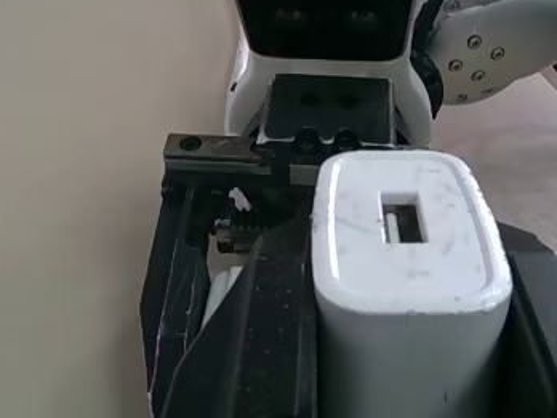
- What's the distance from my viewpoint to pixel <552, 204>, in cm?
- 26.1 cm, roughly.
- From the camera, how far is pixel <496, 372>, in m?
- Close to 0.071 m.
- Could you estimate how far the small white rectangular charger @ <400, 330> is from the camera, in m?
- Roughly 0.066 m from the viewpoint.
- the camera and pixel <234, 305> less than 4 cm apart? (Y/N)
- N
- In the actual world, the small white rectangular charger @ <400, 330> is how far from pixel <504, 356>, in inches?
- About 0.6 in, straight-line.
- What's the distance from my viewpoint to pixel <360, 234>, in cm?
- I'd say 7.5 cm.
